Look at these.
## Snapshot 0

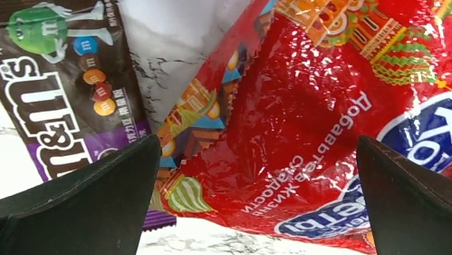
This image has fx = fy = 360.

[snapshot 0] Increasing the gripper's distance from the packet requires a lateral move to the left.
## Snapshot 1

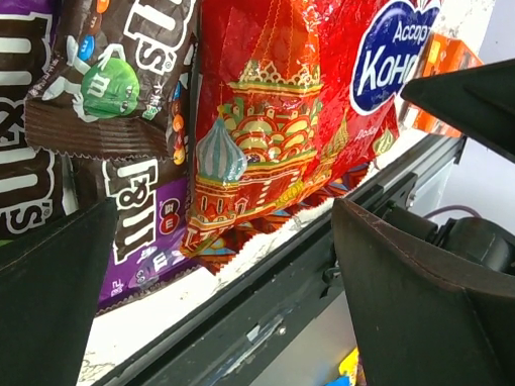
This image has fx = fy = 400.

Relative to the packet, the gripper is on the right.
